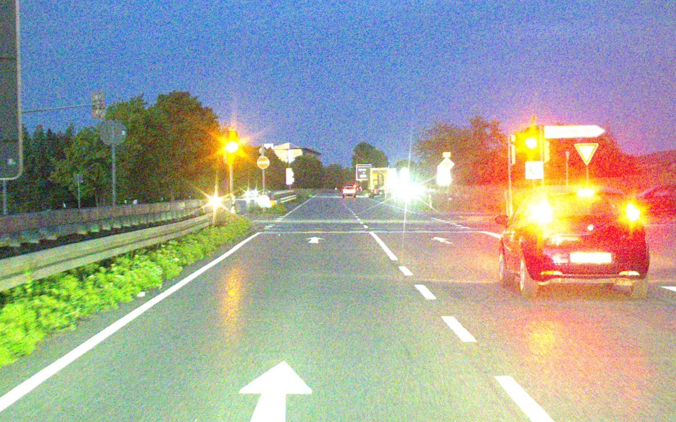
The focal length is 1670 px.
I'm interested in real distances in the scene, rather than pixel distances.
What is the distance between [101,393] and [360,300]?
9575 mm

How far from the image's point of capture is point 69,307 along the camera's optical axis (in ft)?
56.4

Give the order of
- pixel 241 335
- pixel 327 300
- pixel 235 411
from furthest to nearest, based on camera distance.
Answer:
pixel 327 300 → pixel 241 335 → pixel 235 411

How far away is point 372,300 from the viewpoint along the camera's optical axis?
70.2 ft

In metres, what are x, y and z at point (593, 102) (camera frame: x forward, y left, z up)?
(66.43, -10.18, 4.29)

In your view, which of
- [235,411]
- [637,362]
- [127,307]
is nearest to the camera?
[235,411]

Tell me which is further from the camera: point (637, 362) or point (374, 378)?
point (637, 362)

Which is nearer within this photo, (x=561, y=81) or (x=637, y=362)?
(x=637, y=362)

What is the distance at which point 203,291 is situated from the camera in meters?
23.0

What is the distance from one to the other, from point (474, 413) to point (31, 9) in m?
11.1

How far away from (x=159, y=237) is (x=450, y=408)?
1827 centimetres

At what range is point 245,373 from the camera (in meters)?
13.2

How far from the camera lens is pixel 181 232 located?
3287 cm

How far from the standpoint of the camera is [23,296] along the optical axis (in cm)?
1801

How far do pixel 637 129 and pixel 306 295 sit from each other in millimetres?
45897

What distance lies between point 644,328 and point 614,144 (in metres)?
41.9

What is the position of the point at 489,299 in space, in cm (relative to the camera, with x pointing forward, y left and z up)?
(2166, -197, -115)

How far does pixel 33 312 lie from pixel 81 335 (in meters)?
1.67

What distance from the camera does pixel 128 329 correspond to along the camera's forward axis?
17.1 metres

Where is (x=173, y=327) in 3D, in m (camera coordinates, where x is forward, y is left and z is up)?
(17.12, 1.69, -1.20)

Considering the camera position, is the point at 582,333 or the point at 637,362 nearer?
the point at 637,362

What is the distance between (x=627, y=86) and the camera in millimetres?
66082

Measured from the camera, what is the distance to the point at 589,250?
69.0ft
